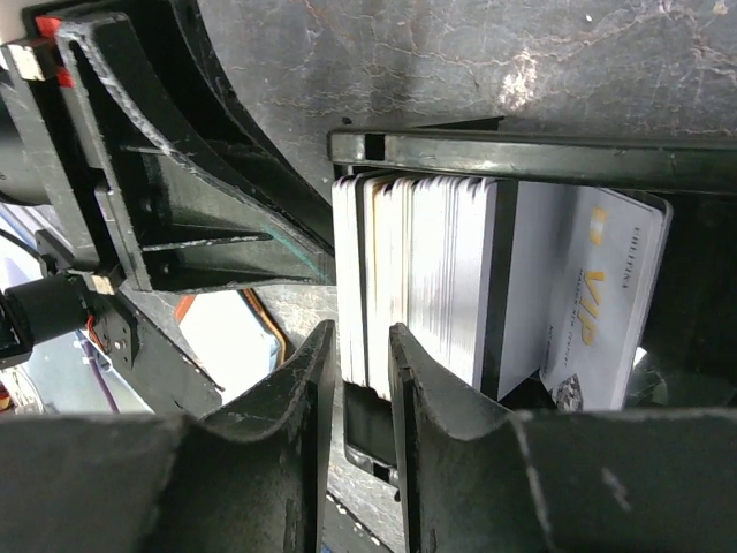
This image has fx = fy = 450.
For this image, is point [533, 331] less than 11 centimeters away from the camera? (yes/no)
no

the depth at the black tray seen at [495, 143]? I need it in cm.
That's 10.2 centimeters.

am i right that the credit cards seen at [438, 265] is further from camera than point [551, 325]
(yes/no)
no

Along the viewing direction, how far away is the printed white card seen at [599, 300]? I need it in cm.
Around 13.8 centimeters.

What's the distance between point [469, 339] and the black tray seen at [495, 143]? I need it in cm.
Roughly 6.6 centimeters in a straight line.

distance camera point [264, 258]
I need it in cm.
Roughly 18.6 centimeters.

